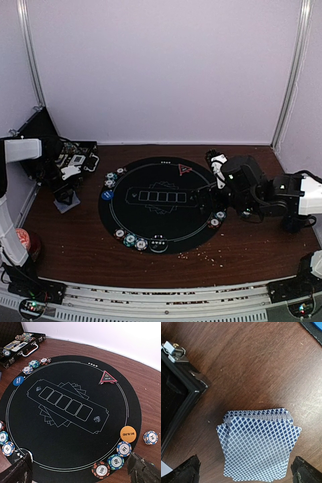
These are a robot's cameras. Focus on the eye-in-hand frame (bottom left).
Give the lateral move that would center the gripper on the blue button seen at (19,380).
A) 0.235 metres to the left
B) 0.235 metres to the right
A) 0.235 metres to the left
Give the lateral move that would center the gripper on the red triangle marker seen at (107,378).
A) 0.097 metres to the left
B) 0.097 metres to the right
B) 0.097 metres to the right
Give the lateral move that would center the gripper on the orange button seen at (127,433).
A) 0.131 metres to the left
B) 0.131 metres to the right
B) 0.131 metres to the right
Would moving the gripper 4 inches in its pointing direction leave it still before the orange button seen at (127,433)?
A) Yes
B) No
A) Yes
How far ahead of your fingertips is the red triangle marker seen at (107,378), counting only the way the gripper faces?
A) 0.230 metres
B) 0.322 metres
B) 0.322 metres
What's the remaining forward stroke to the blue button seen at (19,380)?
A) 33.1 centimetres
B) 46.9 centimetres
A) 33.1 centimetres
